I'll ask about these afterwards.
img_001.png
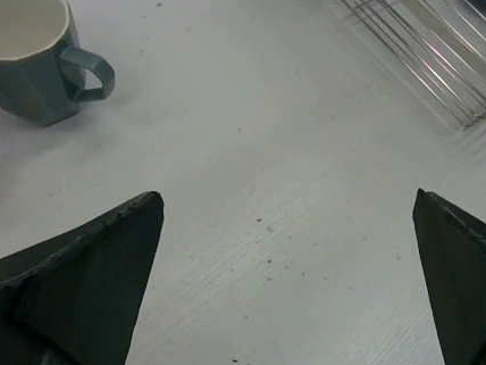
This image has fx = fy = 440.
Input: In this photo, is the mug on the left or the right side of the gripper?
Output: left
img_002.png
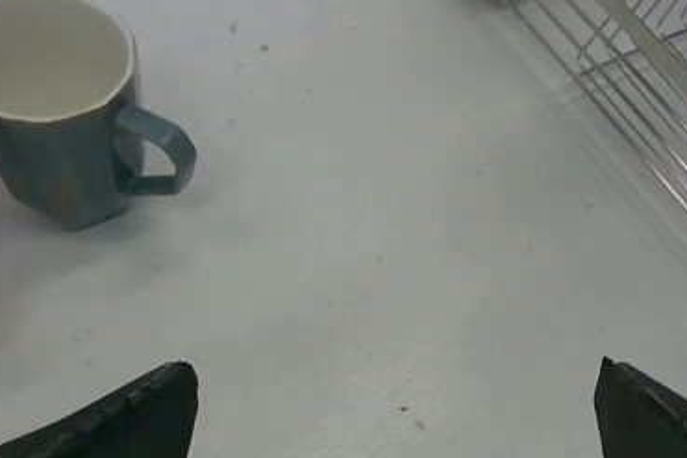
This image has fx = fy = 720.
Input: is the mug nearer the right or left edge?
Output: left
